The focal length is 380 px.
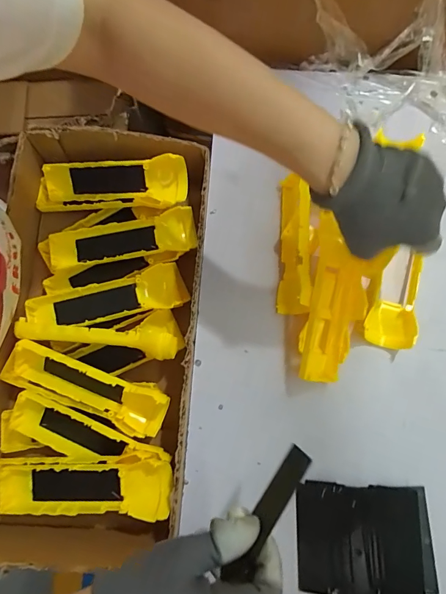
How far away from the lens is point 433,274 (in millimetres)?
433

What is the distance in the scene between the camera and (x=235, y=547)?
264mm

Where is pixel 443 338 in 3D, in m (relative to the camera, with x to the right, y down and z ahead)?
(0.238, 0.045, 0.411)

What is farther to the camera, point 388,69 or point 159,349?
point 388,69

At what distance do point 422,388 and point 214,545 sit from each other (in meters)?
0.263

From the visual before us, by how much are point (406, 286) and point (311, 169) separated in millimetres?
210

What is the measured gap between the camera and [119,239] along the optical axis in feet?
1.461

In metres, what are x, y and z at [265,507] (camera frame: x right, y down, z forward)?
(0.031, 0.154, 0.279)

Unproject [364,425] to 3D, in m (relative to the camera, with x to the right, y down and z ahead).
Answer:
(0.144, 0.131, 0.389)

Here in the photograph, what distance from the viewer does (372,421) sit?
0.390 m

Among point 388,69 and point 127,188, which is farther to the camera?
point 388,69

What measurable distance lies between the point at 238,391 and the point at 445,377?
8.56 inches

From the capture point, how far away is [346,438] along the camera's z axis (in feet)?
1.266

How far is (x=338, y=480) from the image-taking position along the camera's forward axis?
1.219ft

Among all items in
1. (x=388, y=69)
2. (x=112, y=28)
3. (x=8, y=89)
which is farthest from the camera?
(x=8, y=89)

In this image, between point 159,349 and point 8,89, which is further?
point 8,89

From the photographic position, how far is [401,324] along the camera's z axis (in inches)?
15.68

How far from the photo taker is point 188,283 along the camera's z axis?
45.4 cm

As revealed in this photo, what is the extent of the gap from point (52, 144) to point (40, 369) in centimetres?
25.2

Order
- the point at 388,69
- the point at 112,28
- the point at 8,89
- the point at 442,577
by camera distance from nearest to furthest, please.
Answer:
the point at 112,28, the point at 442,577, the point at 388,69, the point at 8,89

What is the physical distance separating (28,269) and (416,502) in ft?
1.541

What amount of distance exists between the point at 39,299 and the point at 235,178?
26.7cm

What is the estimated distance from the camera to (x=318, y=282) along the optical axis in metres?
0.405
